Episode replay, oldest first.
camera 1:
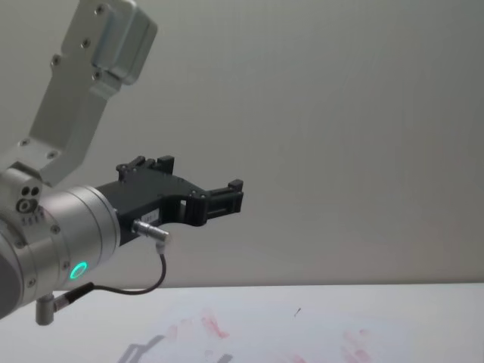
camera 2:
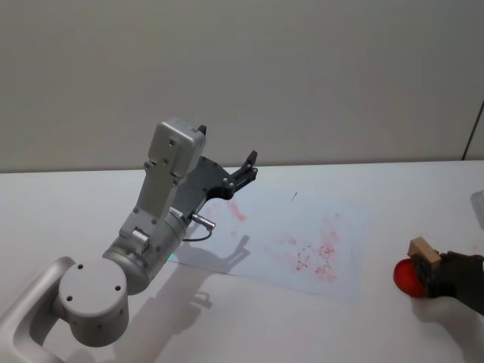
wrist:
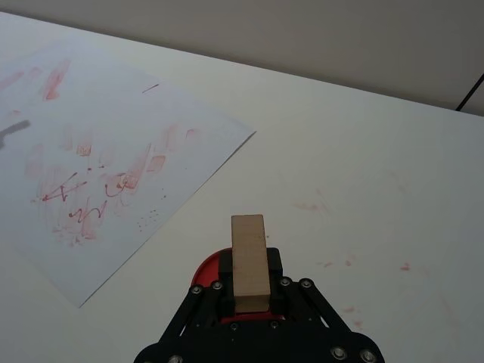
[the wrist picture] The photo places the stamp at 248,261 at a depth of 5.4 in.
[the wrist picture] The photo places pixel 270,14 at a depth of 12.7 in.
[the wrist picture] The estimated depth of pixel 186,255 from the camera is 9.2 in.
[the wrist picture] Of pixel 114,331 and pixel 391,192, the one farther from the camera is pixel 391,192.
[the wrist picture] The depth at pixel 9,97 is 12.0 in.
